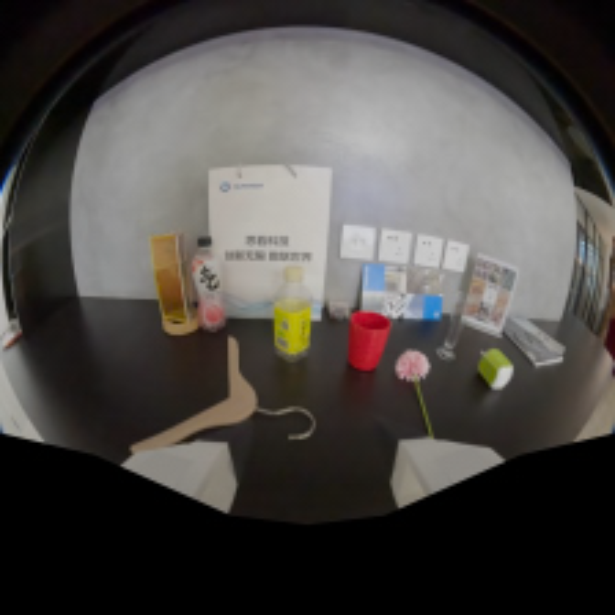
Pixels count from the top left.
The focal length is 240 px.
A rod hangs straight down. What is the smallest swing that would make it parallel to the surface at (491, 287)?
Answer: about 4 degrees
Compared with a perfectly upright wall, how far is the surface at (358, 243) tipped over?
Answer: about 1 degree
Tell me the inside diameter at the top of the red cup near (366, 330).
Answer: about 60 millimeters
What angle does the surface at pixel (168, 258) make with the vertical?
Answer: about 1 degree
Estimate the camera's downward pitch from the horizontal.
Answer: about 25 degrees
